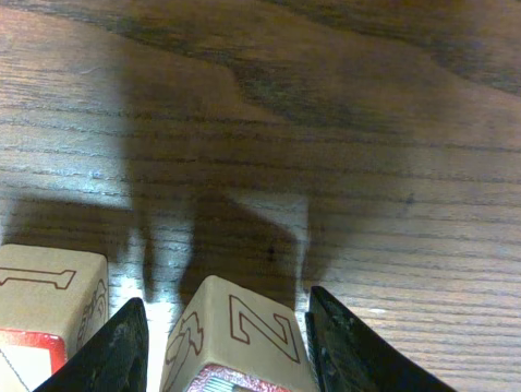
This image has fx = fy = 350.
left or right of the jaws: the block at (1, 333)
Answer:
Pretty sure it's left.
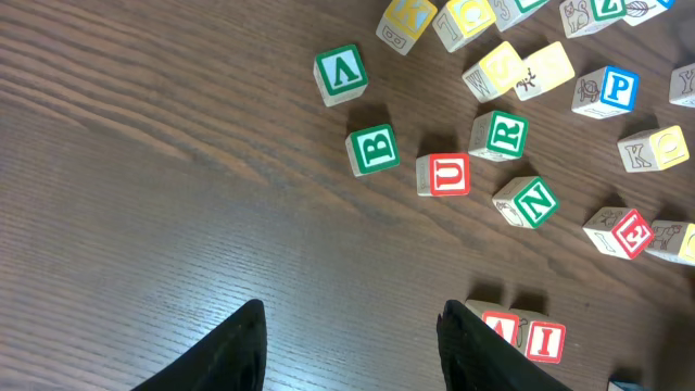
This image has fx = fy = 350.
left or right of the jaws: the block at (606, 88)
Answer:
Pretty sure it's right.
